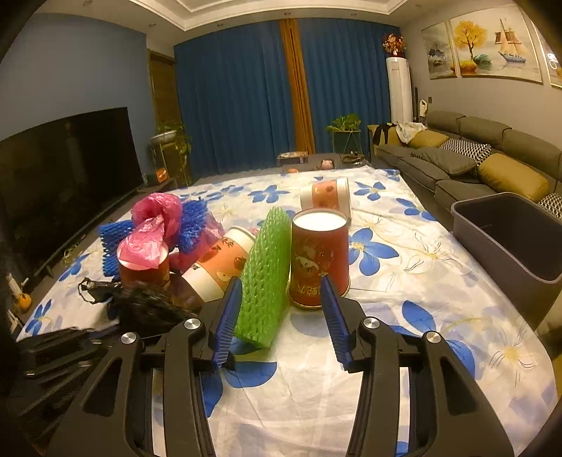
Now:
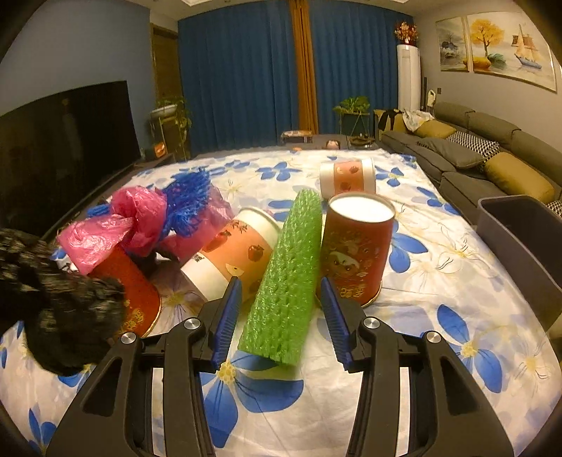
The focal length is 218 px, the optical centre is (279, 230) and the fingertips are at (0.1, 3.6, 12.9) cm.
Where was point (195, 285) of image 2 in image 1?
[193, 289]
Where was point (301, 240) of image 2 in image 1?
[268, 247]
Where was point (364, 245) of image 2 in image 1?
[319, 249]
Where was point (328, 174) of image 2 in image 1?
[307, 195]
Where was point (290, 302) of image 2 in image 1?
[258, 294]
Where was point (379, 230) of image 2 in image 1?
[335, 237]
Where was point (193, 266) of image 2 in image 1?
[192, 274]
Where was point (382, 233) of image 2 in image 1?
[339, 239]
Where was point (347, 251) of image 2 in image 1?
[307, 255]
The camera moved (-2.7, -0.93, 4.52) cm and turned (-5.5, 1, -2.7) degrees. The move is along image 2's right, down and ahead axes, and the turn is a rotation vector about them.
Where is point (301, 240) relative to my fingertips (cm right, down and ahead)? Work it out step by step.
Match in image 1: (268, 247)
Lens distortion: small
With the camera's turn undone = (268, 247) rotated by (5.5, -1, 2.7) degrees = (264, 225)
Shift in x = 264 - 301 = -37 px
Pixels from centre = 264 - 279 = -15 px
Depth = (focal length × move right - pixels from centre × move ahead) / shift = (218 × (-2.7) - (-15) × 4.52) / (-37) = (-588.6 - (-67.8)) / (-37) = -520.8 / (-37) = 14.1 cm
Right of the camera = (x - centre x) × depth / focal length = (301 - 279) × 14.1 / 218 = 1.4 cm
Down from the camera = (y - centre y) × depth / focal length = (240 - 230) × 14.1 / 218 = 0.6 cm
Offset = (right, down, depth) - fingertips = (1.4, 0.6, 14.1) - (0.1, 3.6, 12.9) = (1.3, -3.0, 1.2) cm
Between the fingers? no
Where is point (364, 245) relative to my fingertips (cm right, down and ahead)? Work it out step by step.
Match in image 1: (319, 249)
Lens distortion: small
With the camera's turn undone = (319, 249) rotated by (5.5, -1, 2.7) degrees = (314, 230)
Shift in x = 314 - 364 = -50 px
Pixels from centre = 314 - 279 = 35 px
Depth = (focal length × move right - pixels from centre × move ahead) / shift = (218 × (-2.7) - 35 × 4.52) / (-50) = (-588.6 - 158.2) / (-50) = -746.8 / (-50) = 14.9 cm
Right of the camera ≈ 6.1 cm
Down from the camera ≈ 1.1 cm
Offset = (right, down, depth) - fingertips = (6.1, 1.1, 14.9) - (0.1, 3.6, 12.9) = (6.0, -2.5, 2.0) cm
Between the fingers? no
